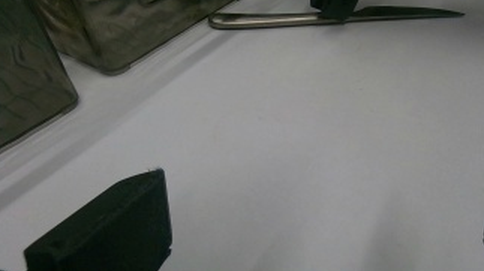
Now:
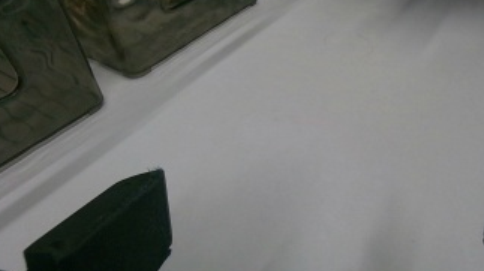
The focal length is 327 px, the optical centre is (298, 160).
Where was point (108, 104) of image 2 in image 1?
[84, 102]
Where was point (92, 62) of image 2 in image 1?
[66, 58]
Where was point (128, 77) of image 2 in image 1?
[105, 74]
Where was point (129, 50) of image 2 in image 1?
[106, 46]
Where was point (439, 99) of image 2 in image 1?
[429, 96]
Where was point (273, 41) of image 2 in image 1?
[259, 36]
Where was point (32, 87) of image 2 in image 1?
out of view
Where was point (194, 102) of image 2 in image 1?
[174, 100]
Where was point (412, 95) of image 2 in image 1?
[401, 92]
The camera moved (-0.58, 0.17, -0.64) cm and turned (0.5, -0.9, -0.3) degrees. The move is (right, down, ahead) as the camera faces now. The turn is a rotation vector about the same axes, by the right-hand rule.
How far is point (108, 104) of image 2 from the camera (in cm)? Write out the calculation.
Match in image 1: (84, 102)
Lens distortion: small
With the camera's turn undone = (84, 102) rotated by (-0.5, 0.9, 0.3) degrees = (92, 104)
Shift in x = 92 - 108 = -16 px
Pixels from centre = 92 - 298 = -206 px
Depth = (focal length · move right - pixels from centre · move ahead) / shift = (327 · (-0.58) - (-206) · (-0.64)) / (-16) = (-189.66 - 131.84) / (-16) = -321.5 / (-16) = 20.1 cm
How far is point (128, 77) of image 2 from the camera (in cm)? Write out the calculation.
Match in image 1: (105, 74)
Lens distortion: small
With the camera's turn undone = (105, 74) rotated by (-0.5, 0.9, 0.3) degrees = (113, 77)
Shift in x = 113 - 128 = -15 px
Pixels from centre = 113 - 298 = -185 px
Depth = (focal length · move right - pixels from centre · move ahead) / shift = (327 · (-0.58) - (-185) · (-0.64)) / (-15) = (-189.66 - 118.4) / (-15) = -308.06 / (-15) = 20.5 cm
